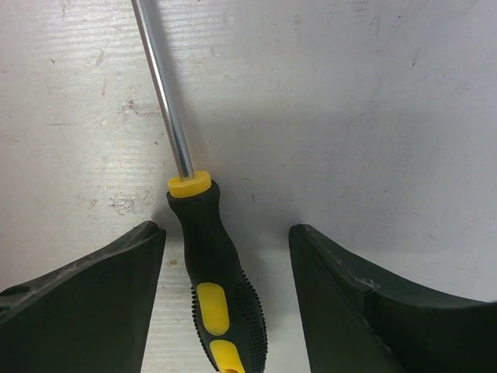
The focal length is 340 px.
Question: How far am I from the screwdriver, measured at the fingertips? I need it in m. Reply in plain English.
Answer: approx 0.038 m

